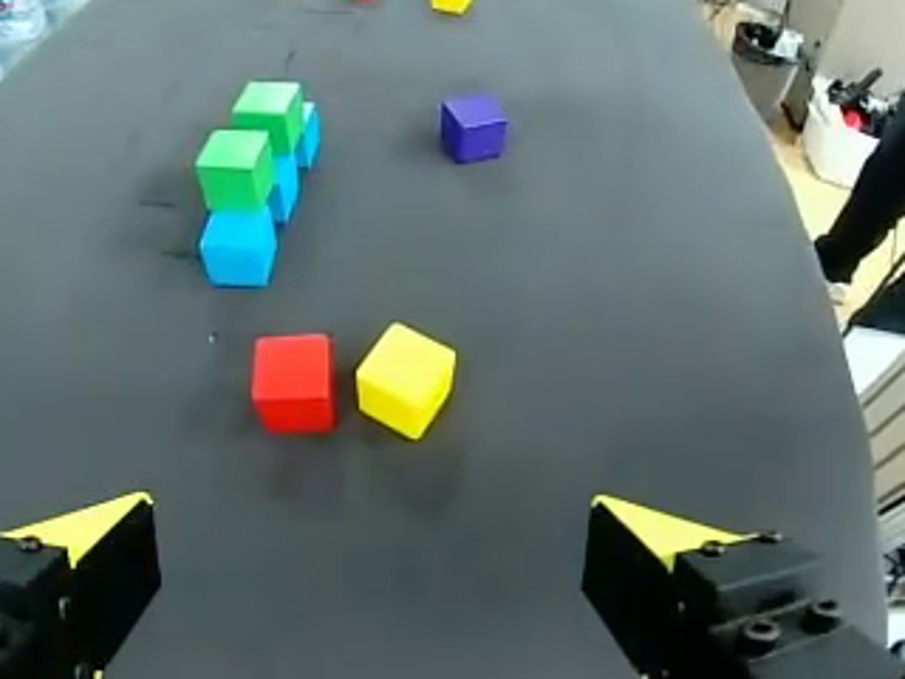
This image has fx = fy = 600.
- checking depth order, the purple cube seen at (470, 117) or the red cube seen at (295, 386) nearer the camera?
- The red cube.
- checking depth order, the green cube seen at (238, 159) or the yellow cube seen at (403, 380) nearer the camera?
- The yellow cube.
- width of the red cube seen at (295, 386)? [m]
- 0.032 m.
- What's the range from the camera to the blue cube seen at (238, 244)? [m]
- 0.281 m.
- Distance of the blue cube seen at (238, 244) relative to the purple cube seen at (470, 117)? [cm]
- 15.8 cm.
